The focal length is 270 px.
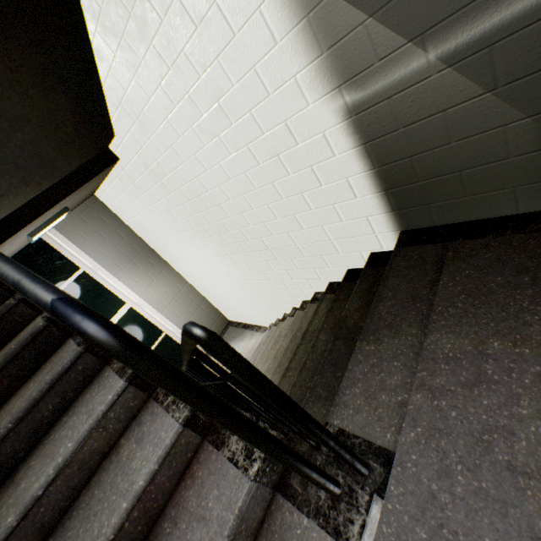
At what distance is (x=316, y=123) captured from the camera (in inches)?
64.1

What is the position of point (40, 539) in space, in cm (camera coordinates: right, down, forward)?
(-87, 102, 102)

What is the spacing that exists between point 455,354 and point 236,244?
2.48m

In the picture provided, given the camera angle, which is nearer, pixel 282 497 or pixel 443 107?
pixel 282 497

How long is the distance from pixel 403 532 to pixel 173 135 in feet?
9.15

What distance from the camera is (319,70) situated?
1409mm

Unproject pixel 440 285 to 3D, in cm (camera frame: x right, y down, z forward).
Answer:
(89, 8, 142)

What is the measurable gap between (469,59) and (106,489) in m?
2.22

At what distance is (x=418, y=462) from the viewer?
3.18 feet

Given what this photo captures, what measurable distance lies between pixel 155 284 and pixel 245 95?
3.89 m

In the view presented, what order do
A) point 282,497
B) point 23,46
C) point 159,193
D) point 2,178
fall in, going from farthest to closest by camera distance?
point 159,193 → point 2,178 → point 23,46 → point 282,497

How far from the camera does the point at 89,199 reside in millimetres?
4215

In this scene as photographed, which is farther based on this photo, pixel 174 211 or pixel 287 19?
pixel 174 211

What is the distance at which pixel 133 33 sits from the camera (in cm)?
179

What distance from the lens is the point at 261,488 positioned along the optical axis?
974 mm

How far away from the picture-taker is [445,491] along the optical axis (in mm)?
880

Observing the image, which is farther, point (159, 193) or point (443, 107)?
point (159, 193)

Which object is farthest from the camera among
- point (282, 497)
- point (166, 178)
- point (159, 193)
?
point (159, 193)

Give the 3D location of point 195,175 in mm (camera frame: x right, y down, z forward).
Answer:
(-720, -915, 2604)

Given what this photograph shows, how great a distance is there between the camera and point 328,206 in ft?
6.79

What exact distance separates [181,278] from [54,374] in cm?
395

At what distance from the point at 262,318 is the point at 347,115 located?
144 inches

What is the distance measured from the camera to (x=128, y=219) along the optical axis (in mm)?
4363
